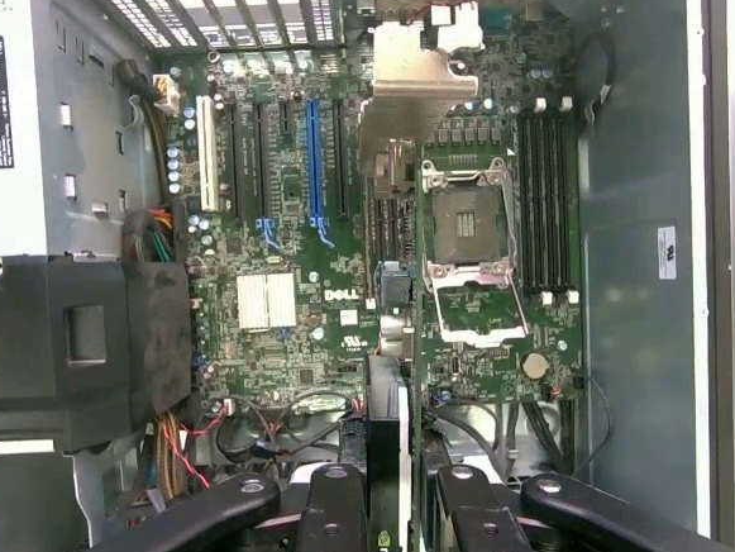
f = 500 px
**Depth of the green board at (292, 228) from the viewer in millimetres? Answer in JSON.**
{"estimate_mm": 391}

**am i right that pixel (22, 356) is further from camera than pixel (153, 322)
Answer in JSON.**
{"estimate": false}

**Can you see a square silver socket? Answer in JSON.**
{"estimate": true}

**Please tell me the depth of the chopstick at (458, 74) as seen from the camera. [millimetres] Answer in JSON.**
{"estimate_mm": null}

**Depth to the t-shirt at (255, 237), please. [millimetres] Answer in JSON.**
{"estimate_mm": null}

**How far does the camera sit from pixel (653, 423) in millimetres? Answer in JSON.**
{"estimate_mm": 295}

